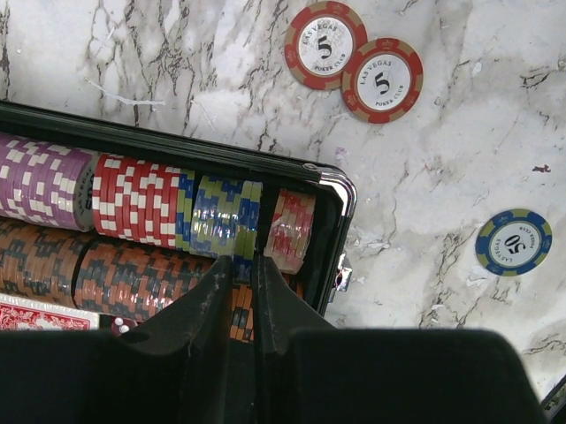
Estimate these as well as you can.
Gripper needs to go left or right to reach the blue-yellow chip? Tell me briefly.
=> Right, judging by the image.
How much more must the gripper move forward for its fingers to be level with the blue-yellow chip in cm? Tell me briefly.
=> Around 4.3 centimetres forward.
